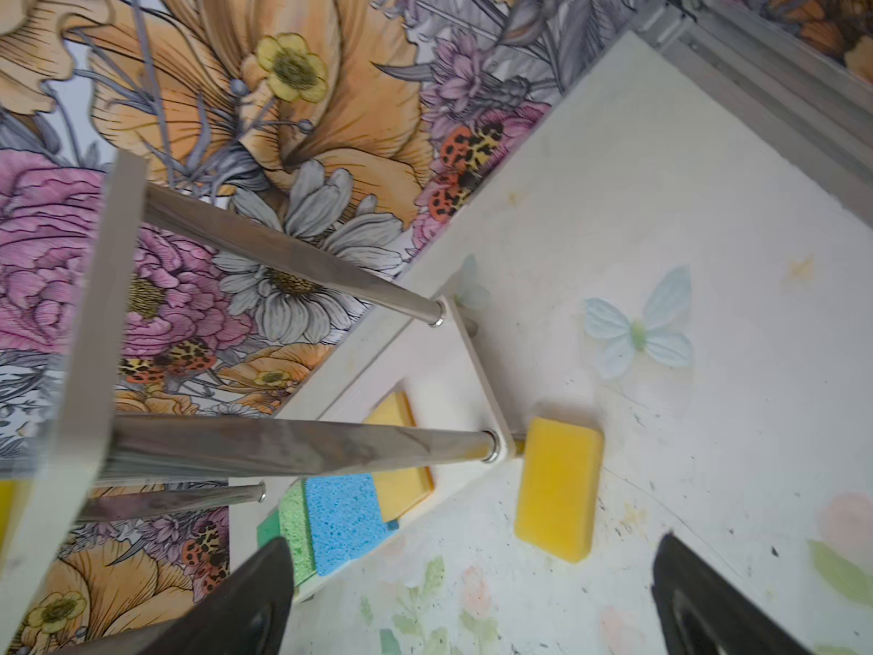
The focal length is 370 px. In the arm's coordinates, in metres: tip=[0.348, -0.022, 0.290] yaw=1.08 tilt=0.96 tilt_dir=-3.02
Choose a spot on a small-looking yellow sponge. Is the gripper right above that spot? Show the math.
Small-looking yellow sponge: pixel (564, 448)
Where the gripper would land: (680, 484)
Error right in the image ≈ -0.088 m
Error up in the image ≈ 0.028 m
Image right, in the arm's axes = (cos(yaw), sin(yaw)) = (cos(1.08), sin(1.08)) = (0.471, 0.882)
Image up, in the arm's axes = (-sin(yaw), cos(yaw)) = (-0.882, 0.471)
Move = error right * image right + error up * image up = -0.088 * (0.471, 0.882) + 0.028 * (-0.882, 0.471) = (-0.066, -0.064) m
Goal = tip + move = (0.348, -0.022) + (-0.066, -0.064) = (0.282, -0.086) m
Distance to move = sqrt((-0.066)^2 + (-0.064)^2) = 0.092 m
Lined up (within 0.02 m)? 0.092 >= 0.02, so no
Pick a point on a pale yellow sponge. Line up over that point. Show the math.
Pale yellow sponge: pixel (404, 487)
Where the gripper would land: (680, 484)
Error right in the image ≈ -0.244 m
Error up in the image ≈ -0.006 m
Image right, in the arm's axes = (cos(yaw), sin(yaw)) = (cos(1.08), sin(1.08)) = (0.471, 0.882)
Image up, in the arm's axes = (-sin(yaw), cos(yaw)) = (-0.882, 0.471)
Move = error right * image right + error up * image up = -0.244 * (0.471, 0.882) + (-0.006) * (-0.882, 0.471) = (-0.110, -0.218) m
Goal = tip + move = (0.348, -0.022) + (-0.110, -0.218) = (0.238, -0.240) m
Distance to move = sqrt((-0.110)^2 + (-0.218)^2) = 0.244 m
Lined up to begin with (within 0.02 m)? 0.244 >= 0.02, so no
